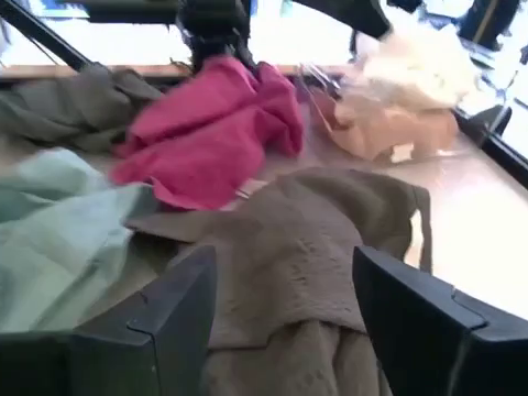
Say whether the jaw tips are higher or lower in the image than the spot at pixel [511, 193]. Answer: lower
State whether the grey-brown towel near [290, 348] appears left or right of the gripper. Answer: right
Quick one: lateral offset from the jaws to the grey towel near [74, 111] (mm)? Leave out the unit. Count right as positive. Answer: -212
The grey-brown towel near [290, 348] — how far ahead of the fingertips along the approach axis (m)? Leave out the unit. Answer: 0.062
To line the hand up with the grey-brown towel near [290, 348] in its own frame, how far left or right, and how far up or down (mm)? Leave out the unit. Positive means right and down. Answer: [10, 94]
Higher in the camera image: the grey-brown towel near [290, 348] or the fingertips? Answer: the fingertips
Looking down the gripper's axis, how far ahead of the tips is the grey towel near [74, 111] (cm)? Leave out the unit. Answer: 30.6
